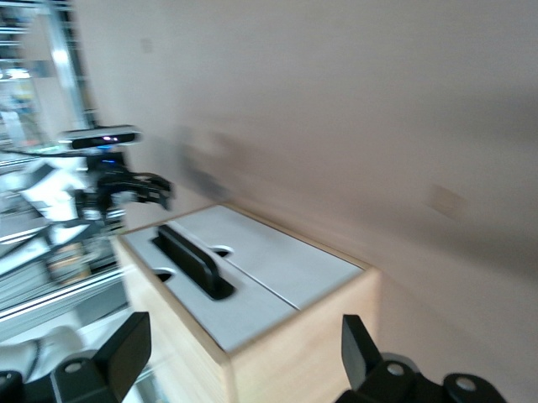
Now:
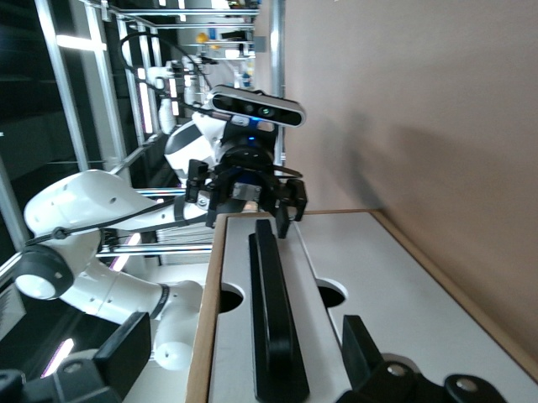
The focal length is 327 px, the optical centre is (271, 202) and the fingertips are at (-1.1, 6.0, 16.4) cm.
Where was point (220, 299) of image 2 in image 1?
[158, 277]
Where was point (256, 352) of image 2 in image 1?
[200, 285]
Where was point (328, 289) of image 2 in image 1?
[218, 252]
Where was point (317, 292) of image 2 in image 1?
[215, 254]
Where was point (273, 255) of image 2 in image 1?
[183, 238]
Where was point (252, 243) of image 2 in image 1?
[159, 242]
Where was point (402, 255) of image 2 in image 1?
[249, 221]
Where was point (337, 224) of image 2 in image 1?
[204, 217]
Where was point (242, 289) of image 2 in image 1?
[169, 268]
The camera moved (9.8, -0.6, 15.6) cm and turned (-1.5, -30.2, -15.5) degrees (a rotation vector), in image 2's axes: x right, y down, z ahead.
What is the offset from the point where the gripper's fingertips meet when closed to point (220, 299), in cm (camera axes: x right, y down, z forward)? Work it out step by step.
In image 1: (158, 277)
Lens distortion: small
Corrected for the turn = (158, 277) rotated by (1.5, 30.2, 15.5) degrees = (319, 256)
Disparity in x = 319 - 220 = 99 px
Pixels from centre = 319 - 271 = 48 px
Depth = (focal length · move right - pixels from centre · move ahead) / disparity = (327 · 9.8 - 48 · 15.6) / 99 = (3204.6 - 748.8) / 99 = 2455.8 / 99 = 24.8 cm
Right of the camera = (x - centre x) · depth / focal length = (220 - 271) · 24.8 / 327 = -3.9 cm
Down from the camera = (y - centre y) · depth / focal length = (299 - 202) · 24.8 / 327 = 7.4 cm
From the fingertips = (right, down, depth) - fingertips = (-3.9, 7.4, 24.8) - (-1.1, 6.0, 16.4) = (-2.8, 1.4, 8.4) cm
Between the fingers? no
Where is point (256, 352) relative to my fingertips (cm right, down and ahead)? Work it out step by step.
In image 1: (200, 285)
Lens distortion: small
Corrected for the turn = (200, 285) rotated by (1.5, 30.2, 15.5) degrees = (355, 278)
Disparity in x = 355 - 256 = 99 px
Pixels from centre = 355 - 271 = 84 px
Depth = (focal length · move right - pixels from centre · move ahead) / disparity = (327 · 9.8 - 84 · 15.6) / 99 = (3204.6 - 1310.4) / 99 = 1894.2 / 99 = 19.1 cm
Right of the camera = (x - centre x) · depth / focal length = (256 - 271) · 19.1 / 327 = -0.9 cm
Down from the camera = (y - centre y) · depth / focal length = (352 - 202) · 19.1 / 327 = 8.8 cm
From the fingertips = (right, down, depth) - fingertips = (-0.9, 8.8, 19.1) - (-1.1, 6.0, 16.4) = (0.2, 2.8, 2.7) cm
Between the fingers? no
